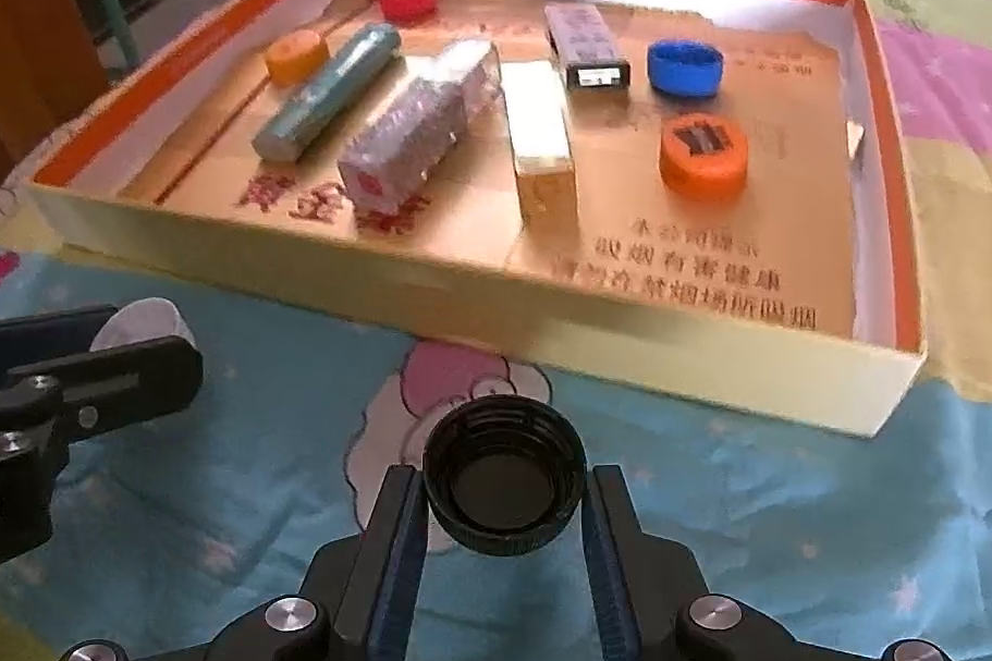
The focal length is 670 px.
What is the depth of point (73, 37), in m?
0.296
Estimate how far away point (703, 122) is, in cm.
21.3
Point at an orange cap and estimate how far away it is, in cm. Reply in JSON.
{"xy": [706, 157], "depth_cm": 20.4}
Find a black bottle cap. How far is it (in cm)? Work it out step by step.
Position in the image: (506, 467)
Endpoints: (504, 395), (504, 555)
Span in the image = 555 - 395 = 160 px
Actual span ≈ 3.0 cm
Depth = focal length * actual span / span in the image = 670 * 3.0 / 160 = 12.6 cm
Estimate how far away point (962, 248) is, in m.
0.193
